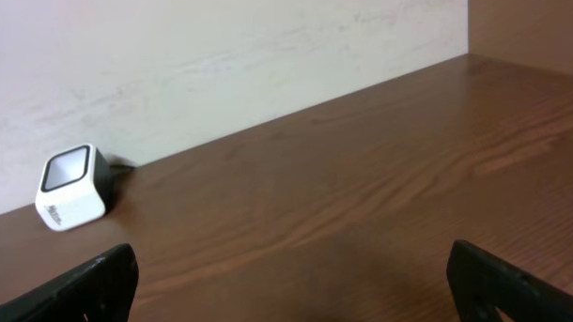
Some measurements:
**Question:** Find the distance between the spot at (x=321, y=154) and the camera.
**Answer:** 45.1 cm

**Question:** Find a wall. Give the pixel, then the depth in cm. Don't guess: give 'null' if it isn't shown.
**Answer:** (x=225, y=50), 52.1 cm

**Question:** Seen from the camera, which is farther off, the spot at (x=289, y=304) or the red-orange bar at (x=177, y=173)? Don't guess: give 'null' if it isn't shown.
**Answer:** null

